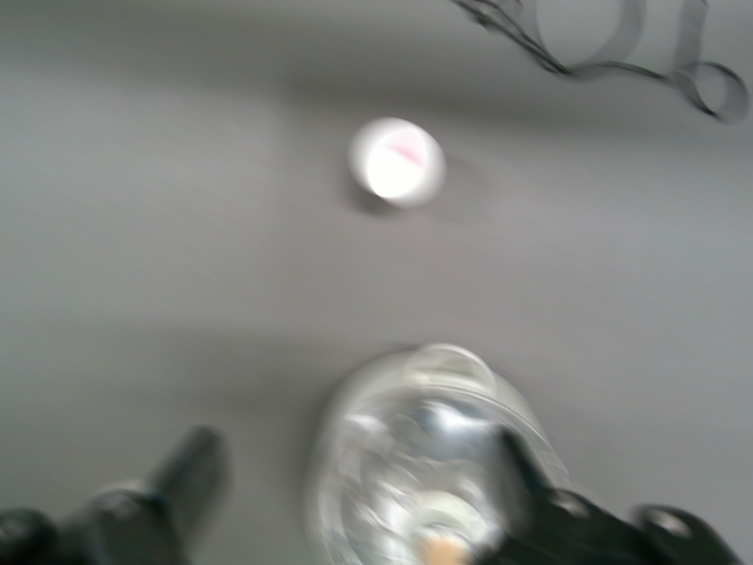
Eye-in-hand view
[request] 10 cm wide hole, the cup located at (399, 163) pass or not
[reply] yes
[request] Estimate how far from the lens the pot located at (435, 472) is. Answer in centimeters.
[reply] Estimated at 53.9 cm.
